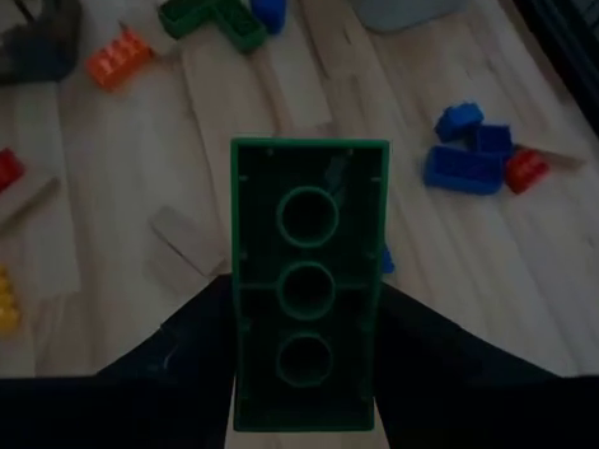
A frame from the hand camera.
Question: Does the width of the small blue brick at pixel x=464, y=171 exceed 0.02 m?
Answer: yes

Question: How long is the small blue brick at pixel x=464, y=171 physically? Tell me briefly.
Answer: The estimate for the length of the small blue brick at pixel x=464, y=171 is 0.070 m.

